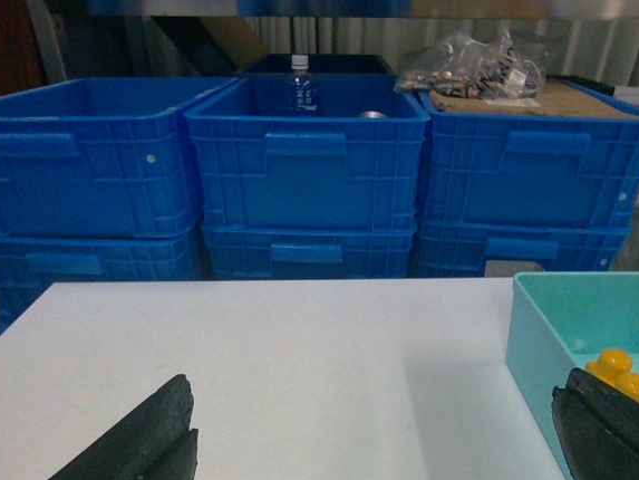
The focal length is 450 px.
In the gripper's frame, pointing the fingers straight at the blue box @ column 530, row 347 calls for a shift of 0.166 m right and 0.193 m down.
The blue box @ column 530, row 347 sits 0.411 m from the camera.
